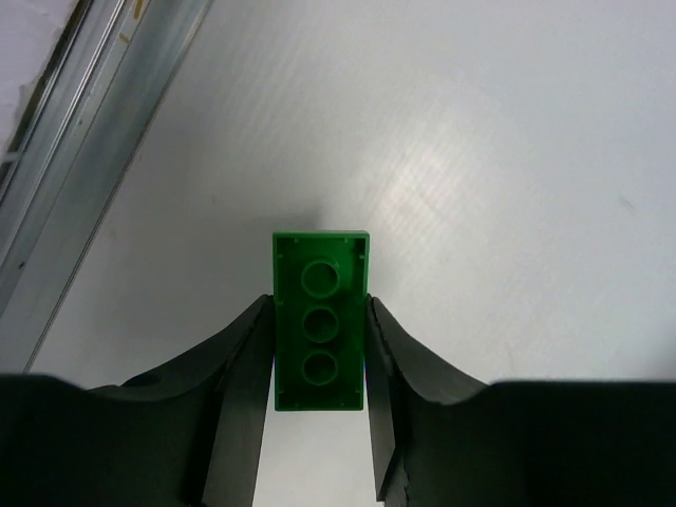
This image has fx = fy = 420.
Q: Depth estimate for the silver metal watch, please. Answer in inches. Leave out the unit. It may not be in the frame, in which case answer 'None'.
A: None
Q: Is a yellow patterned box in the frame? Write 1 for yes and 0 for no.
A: 0
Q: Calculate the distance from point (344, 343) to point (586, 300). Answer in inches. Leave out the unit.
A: 5.6
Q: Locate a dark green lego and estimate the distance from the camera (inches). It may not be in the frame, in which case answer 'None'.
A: (320, 317), 5.6 in
